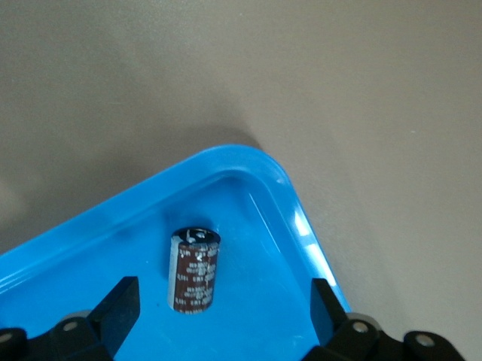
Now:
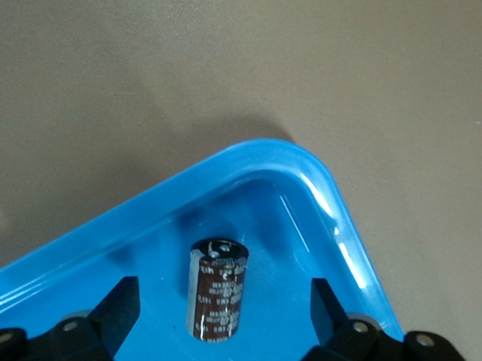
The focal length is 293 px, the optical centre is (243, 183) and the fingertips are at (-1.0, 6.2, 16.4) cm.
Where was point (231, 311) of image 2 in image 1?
[205, 287]
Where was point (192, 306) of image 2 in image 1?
[172, 283]
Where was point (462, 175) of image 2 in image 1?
[402, 175]
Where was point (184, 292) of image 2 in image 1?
[166, 271]
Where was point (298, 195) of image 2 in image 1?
[263, 193]
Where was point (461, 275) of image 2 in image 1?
[402, 259]
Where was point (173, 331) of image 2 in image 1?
[157, 308]
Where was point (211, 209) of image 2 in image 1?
[189, 201]
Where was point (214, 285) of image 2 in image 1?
[190, 265]
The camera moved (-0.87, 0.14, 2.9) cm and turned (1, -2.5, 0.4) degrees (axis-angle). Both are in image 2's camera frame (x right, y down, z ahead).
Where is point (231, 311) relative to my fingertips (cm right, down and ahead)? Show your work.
Same point in image 1: (205, 287)
Lens distortion: small
Without the rotation = (205, 287) rotated by (-1, 2.5, -0.4) degrees = (218, 293)
Parallax in y = 293 - 311 = -18 px
Pixels from centre = 293 - 183 = 110 px
Depth = (focal length * move down - pixels from centre * move ahead) / parallax = (293 * 0.14 - 110 * 2.9) / (-18) = (41.02 - 319) / (-18) = -277.98 / (-18) = 15.4 cm
Right of the camera = (x - centre x) * depth / focal length = (231 - 243) * 15.4 / 293 = -0.6 cm
Down from the camera = (y - centre y) * depth / focal length = (311 - 183) * 15.4 / 293 = 6.7 cm
Offset = (right, down, depth) - fingertips = (-0.6, 6.7, 15.4) - (-1.0, 6.2, 16.4) = (0.4, 0.5, -1.0) cm
Between the fingers? yes
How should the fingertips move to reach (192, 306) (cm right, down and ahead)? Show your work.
Same point in image 1: (172, 283)
Lens distortion: small
Without the rotation = (172, 283) rotated by (-1, 2.5, -0.4) degrees = (186, 288)
Parallax in y = 288 - 306 = -18 px
Pixels from centre = 288 - 183 = 105 px
Depth = (focal length * move down - pixels from centre * move ahead) / parallax = (293 * 0.14 - 105 * 2.9) / (-18) = (41.02 - 304.5) / (-18) = -263.48 / (-18) = 14.6 cm
Right of the camera = (x - centre x) * depth / focal length = (192 - 243) * 14.6 / 293 = -2.5 cm
Down from the camera = (y - centre y) * depth / focal length = (306 - 183) * 14.6 / 293 = 6.1 cm
Offset = (right, down, depth) - fingertips = (-2.5, 6.1, 14.6) - (-1.0, 6.2, 16.4) = (-1.5, -0.1, -1.8) cm
Between the fingers? yes
